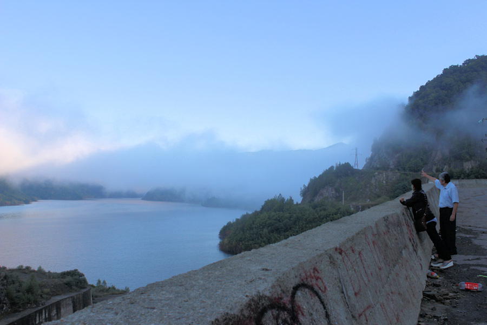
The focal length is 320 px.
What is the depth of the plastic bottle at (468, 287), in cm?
442.2
